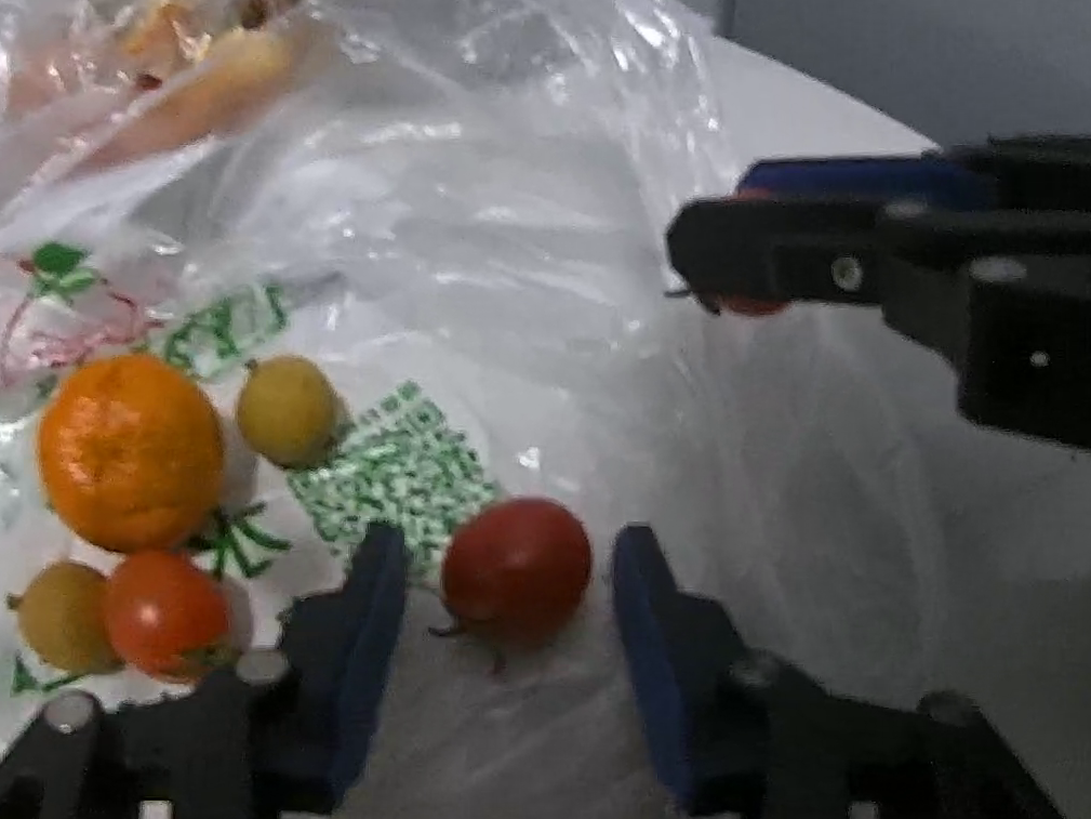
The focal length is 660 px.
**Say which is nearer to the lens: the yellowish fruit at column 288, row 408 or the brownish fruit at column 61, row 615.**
The brownish fruit.

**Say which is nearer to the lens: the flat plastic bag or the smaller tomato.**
The smaller tomato.

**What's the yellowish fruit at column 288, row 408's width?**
26 millimeters.

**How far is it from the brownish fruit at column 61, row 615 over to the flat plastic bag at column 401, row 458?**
87 millimeters.

